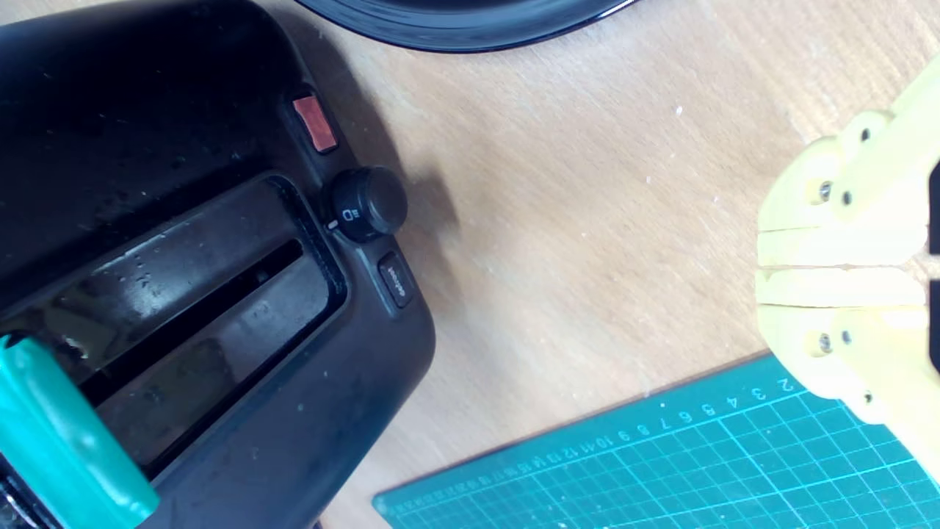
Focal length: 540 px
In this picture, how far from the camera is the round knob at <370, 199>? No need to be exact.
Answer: 25 centimeters
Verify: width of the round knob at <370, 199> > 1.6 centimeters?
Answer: yep
